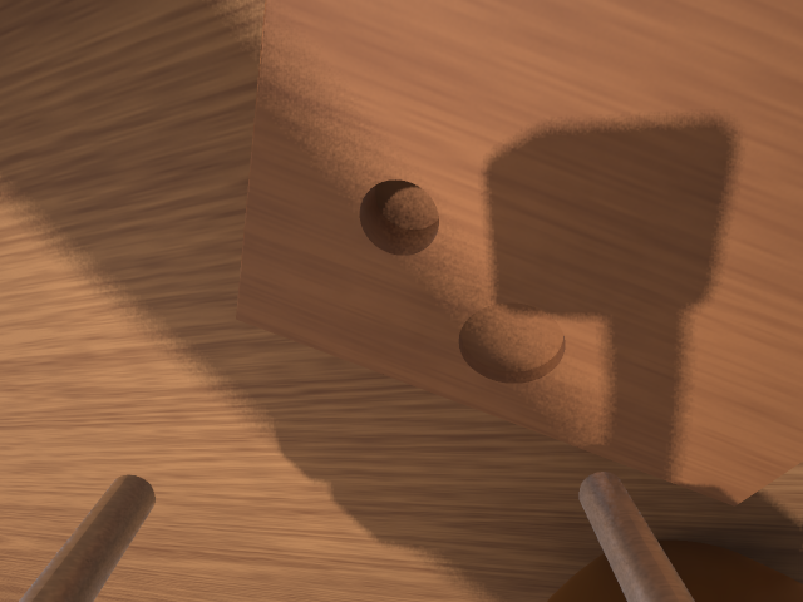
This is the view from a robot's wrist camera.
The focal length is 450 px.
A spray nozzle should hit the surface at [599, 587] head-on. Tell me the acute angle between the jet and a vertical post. 53 degrees
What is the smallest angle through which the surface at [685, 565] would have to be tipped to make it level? 49 degrees
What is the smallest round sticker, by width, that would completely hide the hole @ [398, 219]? 2 centimeters
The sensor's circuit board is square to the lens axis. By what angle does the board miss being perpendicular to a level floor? 54 degrees
